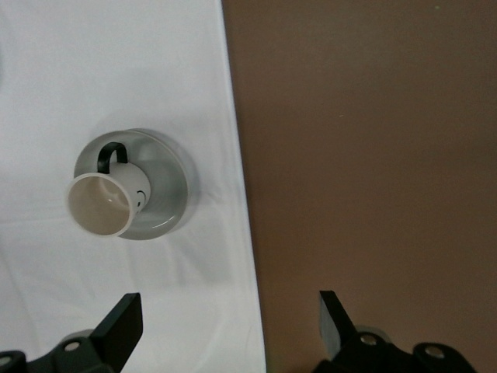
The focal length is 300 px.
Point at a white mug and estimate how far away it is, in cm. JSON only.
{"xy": [104, 198], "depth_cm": 49.3}
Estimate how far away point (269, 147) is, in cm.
46.7
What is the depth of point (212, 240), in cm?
52.3
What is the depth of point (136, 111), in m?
0.456
